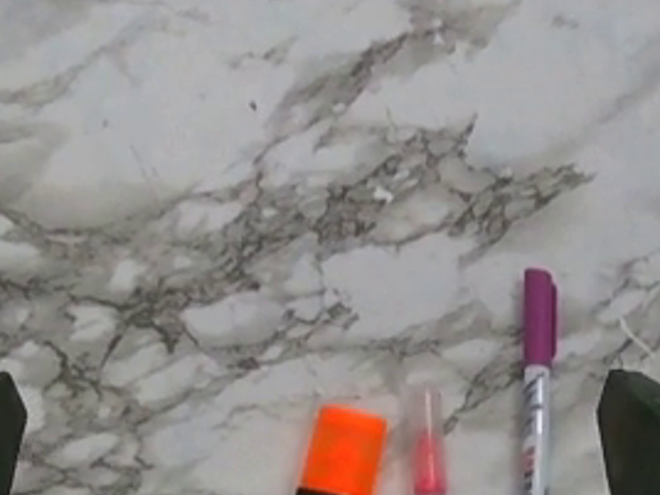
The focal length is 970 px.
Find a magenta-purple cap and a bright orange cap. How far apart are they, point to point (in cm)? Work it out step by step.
Magenta-purple cap: pixel (535, 284), depth ≈ 39.1 cm
Bright orange cap: pixel (350, 439), depth ≈ 35.5 cm
Difference across the image ≈ 9.3 cm
Depth difference = 39.1 - 35.5 = 3.6 cm
Straight-line distance = √(difference across the image² + depth difference²) = √(9.3² + 3.6²) = 10.0 cm
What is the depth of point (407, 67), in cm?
44.2
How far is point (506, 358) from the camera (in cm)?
38.7
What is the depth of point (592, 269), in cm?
40.5
